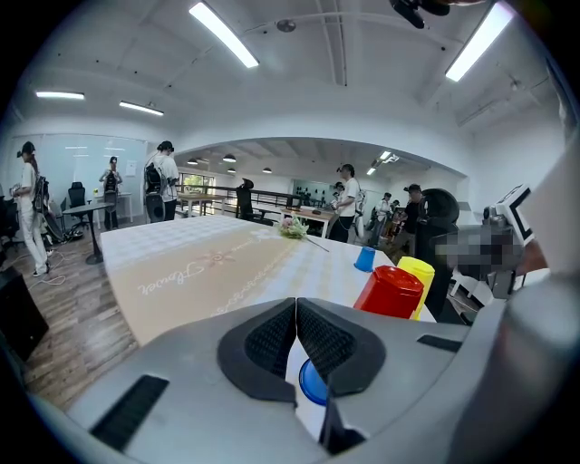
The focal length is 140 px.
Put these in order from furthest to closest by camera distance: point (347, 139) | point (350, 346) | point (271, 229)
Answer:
point (347, 139) → point (271, 229) → point (350, 346)

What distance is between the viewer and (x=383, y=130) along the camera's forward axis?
1751mm

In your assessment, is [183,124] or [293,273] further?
[183,124]

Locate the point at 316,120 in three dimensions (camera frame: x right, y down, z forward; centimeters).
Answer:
(42.8, -199.8, 205.7)

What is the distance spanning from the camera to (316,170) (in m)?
4.163

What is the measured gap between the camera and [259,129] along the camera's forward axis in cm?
241.9

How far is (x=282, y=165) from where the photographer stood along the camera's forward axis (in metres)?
4.333

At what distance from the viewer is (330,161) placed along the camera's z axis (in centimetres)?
398.6

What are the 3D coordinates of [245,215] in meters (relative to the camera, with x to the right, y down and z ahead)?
(-0.747, -0.259, 2.070)

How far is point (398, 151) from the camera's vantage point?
1.815 meters

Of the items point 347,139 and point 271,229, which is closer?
point 271,229

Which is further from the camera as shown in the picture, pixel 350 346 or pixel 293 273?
pixel 293 273

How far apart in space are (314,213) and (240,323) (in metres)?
2.170

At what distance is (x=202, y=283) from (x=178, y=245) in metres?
0.259

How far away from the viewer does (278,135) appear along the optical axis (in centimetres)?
233.5

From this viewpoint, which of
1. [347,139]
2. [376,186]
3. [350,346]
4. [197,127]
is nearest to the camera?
[350,346]

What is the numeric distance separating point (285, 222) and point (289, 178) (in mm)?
4088

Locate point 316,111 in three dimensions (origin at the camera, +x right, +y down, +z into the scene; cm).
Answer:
(43.3, -218.6, 201.0)

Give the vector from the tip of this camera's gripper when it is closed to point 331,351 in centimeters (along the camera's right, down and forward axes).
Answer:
(1.4, 1.6, -4.7)

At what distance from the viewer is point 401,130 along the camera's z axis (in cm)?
164.0

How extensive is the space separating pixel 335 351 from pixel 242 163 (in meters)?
5.466

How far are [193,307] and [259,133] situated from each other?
3.166 meters

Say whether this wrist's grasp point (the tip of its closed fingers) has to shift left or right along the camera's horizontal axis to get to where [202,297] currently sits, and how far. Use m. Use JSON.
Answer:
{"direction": "left", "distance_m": 0.186}

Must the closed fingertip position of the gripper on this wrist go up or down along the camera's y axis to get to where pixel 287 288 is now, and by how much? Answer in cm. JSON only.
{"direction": "down", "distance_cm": 8.0}

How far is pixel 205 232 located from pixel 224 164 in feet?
16.403

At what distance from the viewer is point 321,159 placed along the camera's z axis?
13.211 ft

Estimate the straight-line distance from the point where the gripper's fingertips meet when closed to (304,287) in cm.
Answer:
22.8
